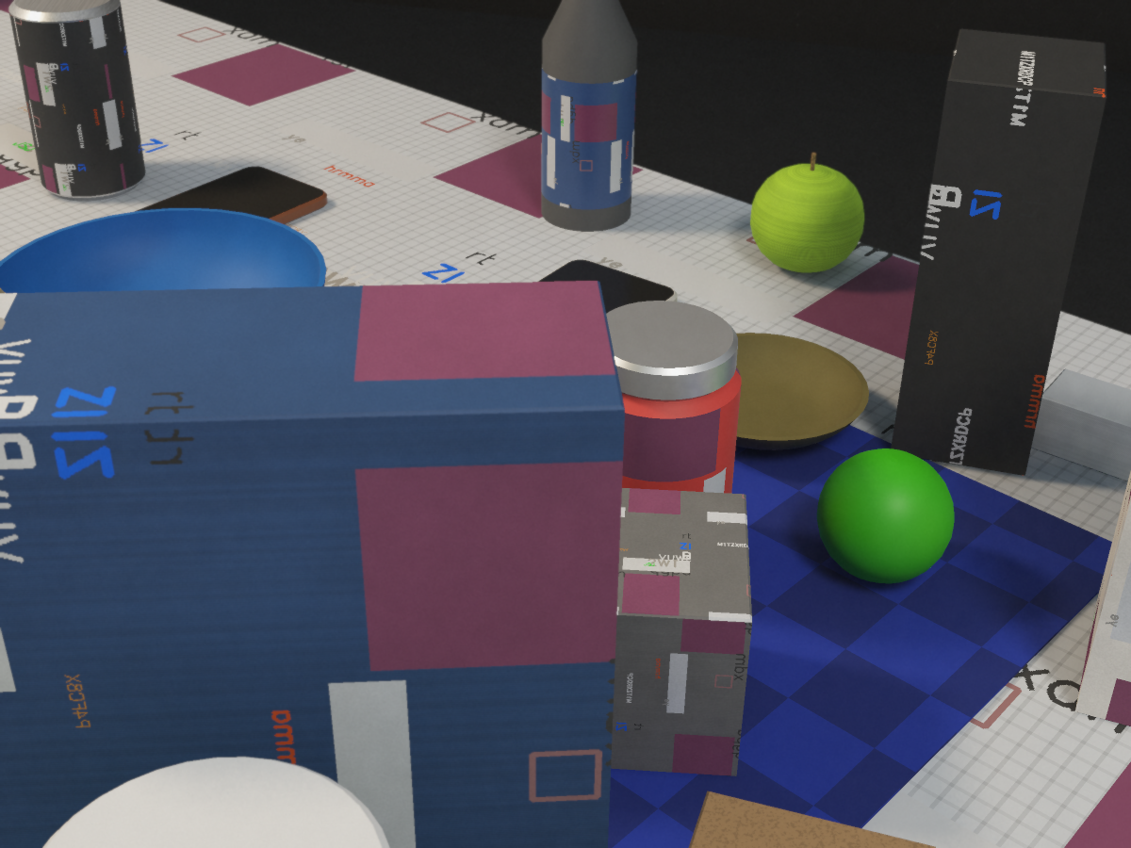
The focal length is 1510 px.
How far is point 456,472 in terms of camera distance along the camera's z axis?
0.352 metres

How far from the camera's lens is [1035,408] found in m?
0.691

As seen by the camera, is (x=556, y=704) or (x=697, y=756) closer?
(x=556, y=704)

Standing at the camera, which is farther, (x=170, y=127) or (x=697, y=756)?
(x=170, y=127)

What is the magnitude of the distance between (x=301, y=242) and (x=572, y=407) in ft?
1.647

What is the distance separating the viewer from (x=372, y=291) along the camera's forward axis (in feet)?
1.287

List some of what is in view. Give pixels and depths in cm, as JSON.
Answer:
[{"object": "ball", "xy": [885, 515], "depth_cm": 60.7}, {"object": "bowl", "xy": [794, 392], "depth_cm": 76.6}]

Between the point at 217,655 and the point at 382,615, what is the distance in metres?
0.043

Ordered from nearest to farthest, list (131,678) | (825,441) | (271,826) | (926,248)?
(271,826) → (131,678) → (926,248) → (825,441)

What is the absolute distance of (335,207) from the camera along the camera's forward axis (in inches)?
37.84

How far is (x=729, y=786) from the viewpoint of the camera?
543mm

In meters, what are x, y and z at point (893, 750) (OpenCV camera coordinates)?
(0.122, 0.121, 0.559)

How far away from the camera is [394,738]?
0.396 m

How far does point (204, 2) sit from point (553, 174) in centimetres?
272.7

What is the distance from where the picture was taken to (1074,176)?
0.631 metres

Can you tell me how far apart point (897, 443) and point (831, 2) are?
2.624m

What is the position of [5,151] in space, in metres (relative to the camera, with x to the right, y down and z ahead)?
(-0.384, -0.187, 1.033)

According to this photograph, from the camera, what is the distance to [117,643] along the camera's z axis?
372 millimetres
